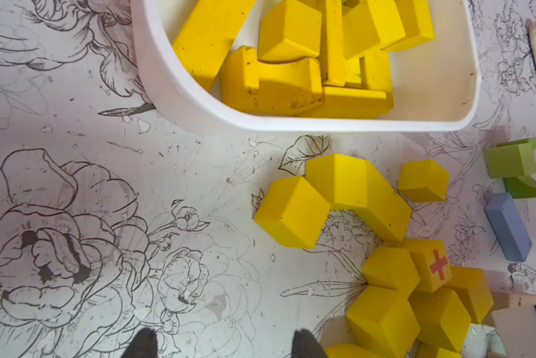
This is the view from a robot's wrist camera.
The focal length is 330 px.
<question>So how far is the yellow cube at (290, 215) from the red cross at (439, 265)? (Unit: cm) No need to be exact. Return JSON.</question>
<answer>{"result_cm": 14}</answer>
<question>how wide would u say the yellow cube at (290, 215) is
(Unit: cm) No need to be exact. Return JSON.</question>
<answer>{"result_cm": 4}</answer>
